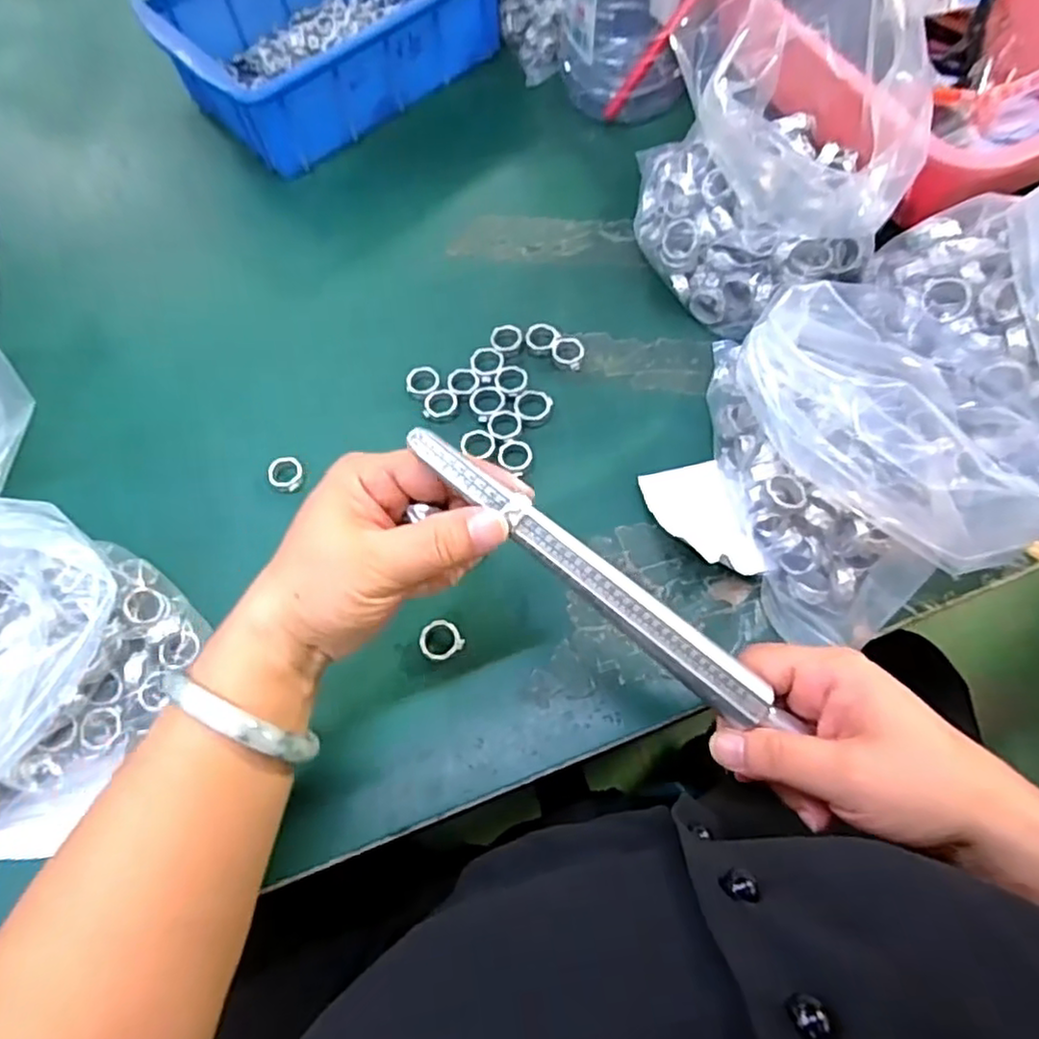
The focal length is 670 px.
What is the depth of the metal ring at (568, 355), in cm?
42.7
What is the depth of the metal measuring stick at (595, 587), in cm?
27.0
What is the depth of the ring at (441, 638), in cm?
35.4
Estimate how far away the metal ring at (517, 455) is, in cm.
39.5
